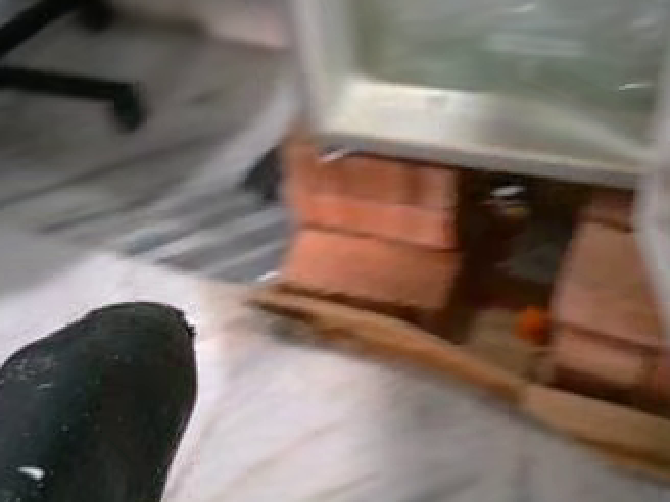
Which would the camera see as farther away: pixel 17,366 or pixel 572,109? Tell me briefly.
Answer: Given pixel 17,366 and pixel 572,109, the farther one from the lens is pixel 572,109.
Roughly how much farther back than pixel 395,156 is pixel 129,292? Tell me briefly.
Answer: The camera's distance to pixel 129,292 is greater than its distance to pixel 395,156 by 8.4in.
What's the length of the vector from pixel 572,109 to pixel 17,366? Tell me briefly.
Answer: Measured point to point, pixel 572,109 and pixel 17,366 are 32.4in apart.
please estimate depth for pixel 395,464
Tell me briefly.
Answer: In camera coordinates, pixel 395,464 has a depth of 34.4in.
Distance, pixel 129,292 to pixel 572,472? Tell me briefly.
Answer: The real-world distance between pixel 129,292 and pixel 572,472 is approximately 23.4in.
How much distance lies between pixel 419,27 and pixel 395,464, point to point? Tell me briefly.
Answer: Pixel 419,27 and pixel 395,464 sit about 17.9in from each other.
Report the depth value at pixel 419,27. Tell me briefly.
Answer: The range from the camera to pixel 419,27 is 33.9in.
